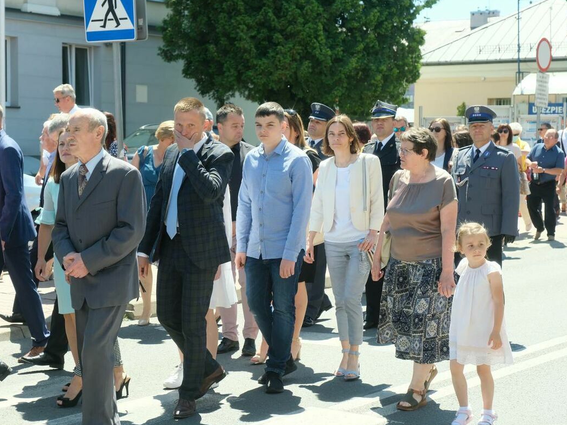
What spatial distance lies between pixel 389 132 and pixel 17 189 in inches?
147

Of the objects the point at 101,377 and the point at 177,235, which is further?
the point at 177,235

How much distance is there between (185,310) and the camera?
6227mm

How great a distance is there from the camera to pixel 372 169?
24.7 ft

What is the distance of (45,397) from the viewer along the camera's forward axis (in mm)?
6698

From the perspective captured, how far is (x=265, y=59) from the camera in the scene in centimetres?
2765

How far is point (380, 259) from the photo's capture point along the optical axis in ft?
22.5

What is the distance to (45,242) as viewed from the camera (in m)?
6.88

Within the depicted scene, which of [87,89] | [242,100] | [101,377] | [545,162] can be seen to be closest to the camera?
[101,377]

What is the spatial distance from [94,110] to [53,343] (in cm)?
269

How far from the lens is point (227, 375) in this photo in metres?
7.39

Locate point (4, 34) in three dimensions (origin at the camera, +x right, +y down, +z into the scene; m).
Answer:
(-5.83, -3.71, 19.45)

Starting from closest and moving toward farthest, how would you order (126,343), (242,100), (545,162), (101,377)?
(101,377) < (126,343) < (545,162) < (242,100)

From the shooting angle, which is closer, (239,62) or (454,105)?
(239,62)

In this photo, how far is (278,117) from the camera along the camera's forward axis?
696cm

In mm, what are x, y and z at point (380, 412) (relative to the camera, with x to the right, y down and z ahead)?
(645, 1339, 6273)

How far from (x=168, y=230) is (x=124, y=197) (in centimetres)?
99

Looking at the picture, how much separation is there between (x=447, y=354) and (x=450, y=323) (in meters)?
0.25

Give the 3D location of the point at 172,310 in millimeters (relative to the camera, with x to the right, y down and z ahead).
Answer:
(-752, 663, 6346)

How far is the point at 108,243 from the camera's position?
5214mm

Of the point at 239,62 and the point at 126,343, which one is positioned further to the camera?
the point at 239,62

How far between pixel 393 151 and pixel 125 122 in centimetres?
2054

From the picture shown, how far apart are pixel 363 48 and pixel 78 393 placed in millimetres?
24078
